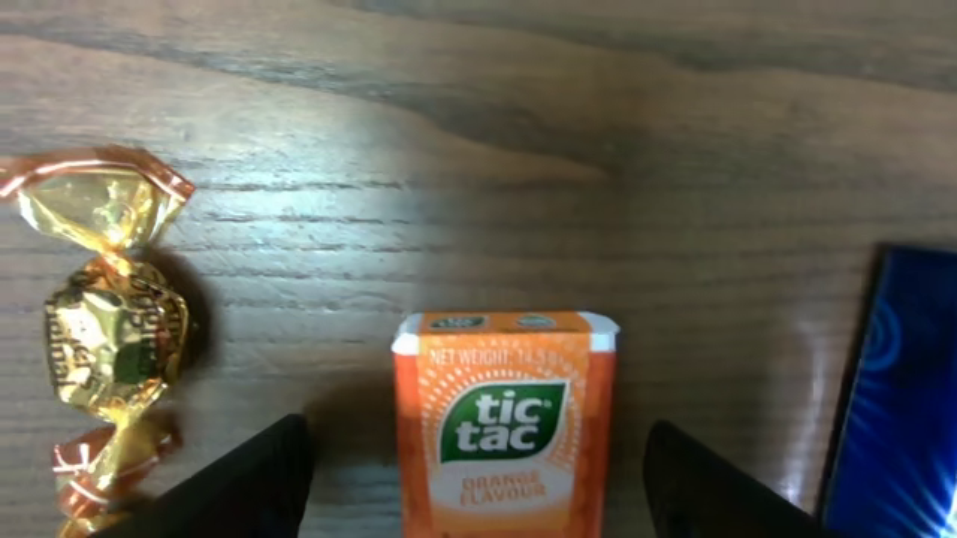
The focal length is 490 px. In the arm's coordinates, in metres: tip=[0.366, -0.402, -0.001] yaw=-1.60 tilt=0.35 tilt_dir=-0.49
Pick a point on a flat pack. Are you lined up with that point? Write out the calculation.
Flat pack: pixel (897, 404)
Spot straight below the gripper: (469, 449)
Error right in the image: about 0.082 m
Error up in the image: about 0.010 m
Image right, in the arm's axes = (cos(yaw), sin(yaw)) = (cos(-1.60), sin(-1.60)) = (-0.029, -1.000)
Image up, in the arm's axes = (-sin(yaw), cos(yaw)) = (1.000, -0.029)
Move = error right * image right + error up * image up = 0.082 * (-0.029, -1.000) + 0.010 * (1.000, -0.029) = (0.008, -0.082) m
Goal = tip + move = (0.366, -0.402) + (0.008, -0.082) = (0.374, -0.484) m
Distance to move = sqrt(0.008^2 + (-0.082)^2) = 0.082 m
Lined up (within 0.02 m)? 0.082 >= 0.02, so no
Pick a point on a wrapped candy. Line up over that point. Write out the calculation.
Wrapped candy: pixel (105, 336)
Spot straight below the gripper: (469, 449)
Error right in the image: about -0.064 m
Error up in the image: about 0.026 m
Image right, in the arm's axes = (cos(yaw), sin(yaw)) = (cos(-1.60), sin(-1.60)) = (-0.029, -1.000)
Image up, in the arm's axes = (-sin(yaw), cos(yaw)) = (1.000, -0.029)
Move = error right * image right + error up * image up = -0.064 * (-0.029, -1.000) + 0.026 * (1.000, -0.029) = (0.028, 0.063) m
Goal = tip + move = (0.366, -0.402) + (0.028, 0.063) = (0.394, -0.339) m
Distance to move = sqrt(0.028^2 + 0.063^2) = 0.069 m
Lined up before moving (within 0.02 m)? 0.069 >= 0.02, so no
